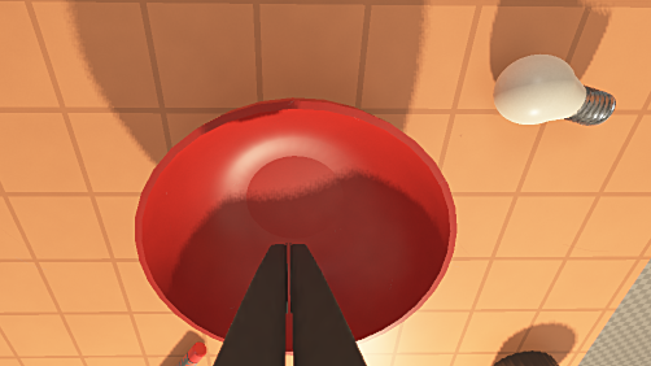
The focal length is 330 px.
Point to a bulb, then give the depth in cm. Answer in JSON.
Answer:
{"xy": [549, 94], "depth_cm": 15.2}

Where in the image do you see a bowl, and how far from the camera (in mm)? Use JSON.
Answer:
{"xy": [296, 197], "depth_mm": 196}

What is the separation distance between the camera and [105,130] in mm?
168

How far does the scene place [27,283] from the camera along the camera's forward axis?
212mm

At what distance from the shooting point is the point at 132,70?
0.155m

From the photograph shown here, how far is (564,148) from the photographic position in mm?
202

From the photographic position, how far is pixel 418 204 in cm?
17.3

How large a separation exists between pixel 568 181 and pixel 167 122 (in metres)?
0.233

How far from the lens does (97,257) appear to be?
207 millimetres

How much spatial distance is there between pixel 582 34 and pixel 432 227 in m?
0.117

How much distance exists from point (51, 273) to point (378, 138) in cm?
23.1

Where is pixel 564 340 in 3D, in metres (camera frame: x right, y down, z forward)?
(0.191, 0.127, 0.291)

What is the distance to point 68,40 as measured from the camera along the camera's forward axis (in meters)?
0.146

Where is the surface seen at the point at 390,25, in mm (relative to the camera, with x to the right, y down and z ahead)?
(30, -74, 160)

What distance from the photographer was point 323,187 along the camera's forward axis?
19.4 cm

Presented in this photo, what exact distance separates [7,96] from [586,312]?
404mm
